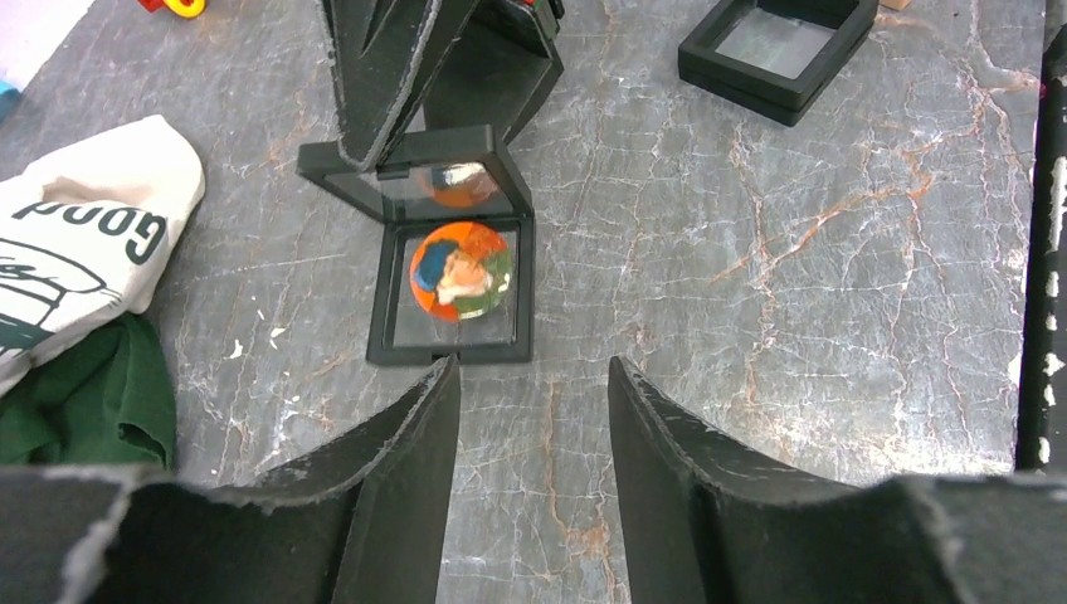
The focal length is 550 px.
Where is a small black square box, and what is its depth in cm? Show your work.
Pixel: (779, 93)
Edges: (678, 62), (844, 62)
Size in the image = 844 - 678 = 166 px
Physical size ≈ 8.0 cm
Depth = focal length × physical size / size in the image = 550 × 8.0 / 166 = 26.5 cm
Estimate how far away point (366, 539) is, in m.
0.066
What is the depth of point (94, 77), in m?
0.439
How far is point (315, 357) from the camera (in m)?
0.281
